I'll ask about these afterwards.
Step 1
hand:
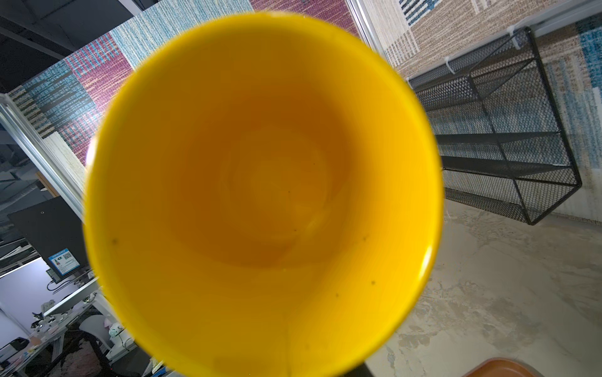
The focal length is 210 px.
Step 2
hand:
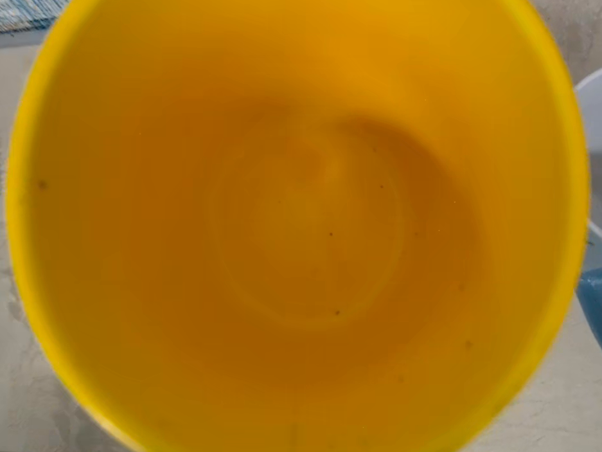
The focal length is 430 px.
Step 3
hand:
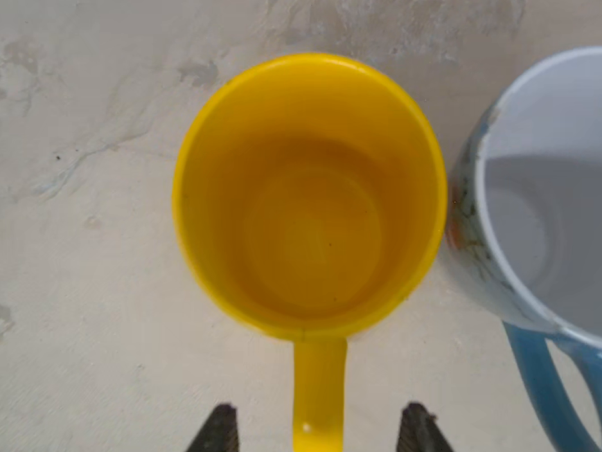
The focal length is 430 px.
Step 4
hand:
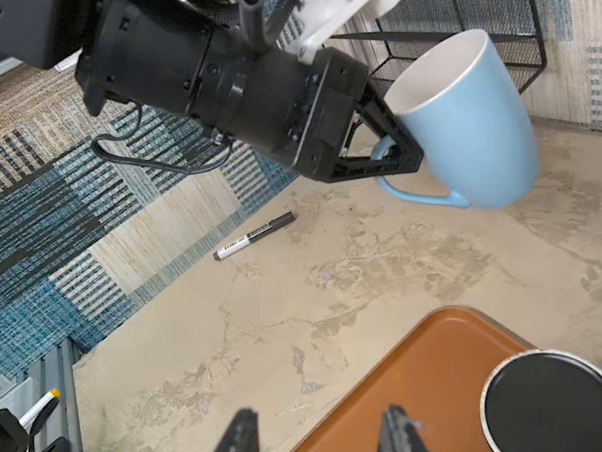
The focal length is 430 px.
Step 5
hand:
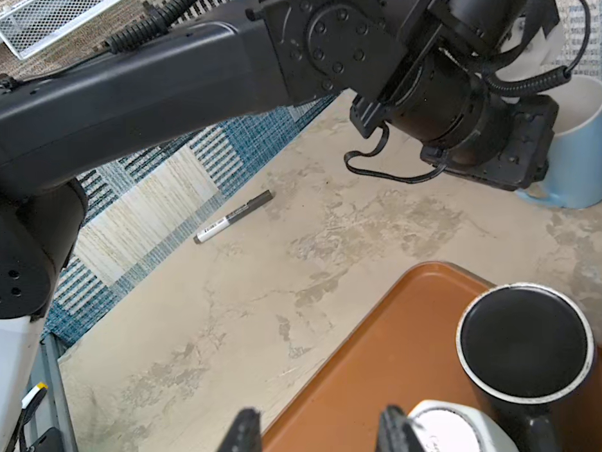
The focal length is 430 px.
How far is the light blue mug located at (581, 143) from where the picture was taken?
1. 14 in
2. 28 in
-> 1
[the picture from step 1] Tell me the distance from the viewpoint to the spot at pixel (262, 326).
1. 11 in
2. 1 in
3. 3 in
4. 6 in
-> 3
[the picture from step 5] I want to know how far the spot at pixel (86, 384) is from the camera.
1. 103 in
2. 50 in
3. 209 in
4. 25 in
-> 4
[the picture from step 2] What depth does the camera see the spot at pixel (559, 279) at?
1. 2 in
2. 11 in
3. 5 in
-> 1
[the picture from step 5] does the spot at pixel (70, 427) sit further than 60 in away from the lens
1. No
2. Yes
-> 1
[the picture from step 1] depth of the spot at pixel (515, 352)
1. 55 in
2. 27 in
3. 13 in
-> 3
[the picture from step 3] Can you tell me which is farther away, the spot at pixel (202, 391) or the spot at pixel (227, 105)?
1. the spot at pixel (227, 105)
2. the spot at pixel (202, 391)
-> 2
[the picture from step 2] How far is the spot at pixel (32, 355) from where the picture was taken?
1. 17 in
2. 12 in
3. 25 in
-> 2
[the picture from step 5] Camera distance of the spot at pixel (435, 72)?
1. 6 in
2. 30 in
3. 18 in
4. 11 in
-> 4
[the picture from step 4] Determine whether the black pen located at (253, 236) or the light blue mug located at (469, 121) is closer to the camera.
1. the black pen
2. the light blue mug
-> 2
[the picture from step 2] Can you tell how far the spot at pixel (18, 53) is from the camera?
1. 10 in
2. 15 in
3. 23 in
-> 2
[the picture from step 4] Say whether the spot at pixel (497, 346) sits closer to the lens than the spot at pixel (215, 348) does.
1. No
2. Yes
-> 2
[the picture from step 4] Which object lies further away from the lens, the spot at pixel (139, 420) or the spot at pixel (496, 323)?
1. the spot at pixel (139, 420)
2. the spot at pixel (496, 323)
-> 1
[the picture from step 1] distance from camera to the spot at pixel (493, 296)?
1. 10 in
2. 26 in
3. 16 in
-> 3
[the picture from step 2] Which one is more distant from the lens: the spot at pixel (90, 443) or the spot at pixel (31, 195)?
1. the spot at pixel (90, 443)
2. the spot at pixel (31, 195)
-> 1
